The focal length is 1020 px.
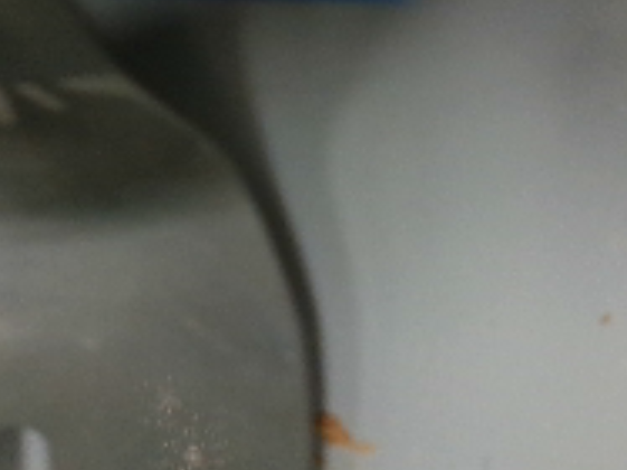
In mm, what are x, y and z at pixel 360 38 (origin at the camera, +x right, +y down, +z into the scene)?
(3, -14, 71)

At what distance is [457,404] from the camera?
80 mm

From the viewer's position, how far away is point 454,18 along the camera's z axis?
71 mm

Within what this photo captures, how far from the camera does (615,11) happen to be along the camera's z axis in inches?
2.81

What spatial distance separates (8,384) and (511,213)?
40 mm

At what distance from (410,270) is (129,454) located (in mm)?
27

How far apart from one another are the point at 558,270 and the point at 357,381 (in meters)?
0.017

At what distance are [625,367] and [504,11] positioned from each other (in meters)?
0.029

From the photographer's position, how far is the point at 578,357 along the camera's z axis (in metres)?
0.079

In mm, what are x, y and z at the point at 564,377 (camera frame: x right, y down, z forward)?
(19, 11, 80)

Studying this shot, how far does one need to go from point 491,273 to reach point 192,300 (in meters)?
0.022

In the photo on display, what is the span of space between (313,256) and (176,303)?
1.1cm

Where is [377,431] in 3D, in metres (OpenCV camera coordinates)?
(0.005, 0.015, 0.081)

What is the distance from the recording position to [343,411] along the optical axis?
8.0cm

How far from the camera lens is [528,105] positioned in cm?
7.3

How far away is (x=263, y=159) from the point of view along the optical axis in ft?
0.244

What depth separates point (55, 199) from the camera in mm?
75

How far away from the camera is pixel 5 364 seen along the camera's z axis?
0.079 meters
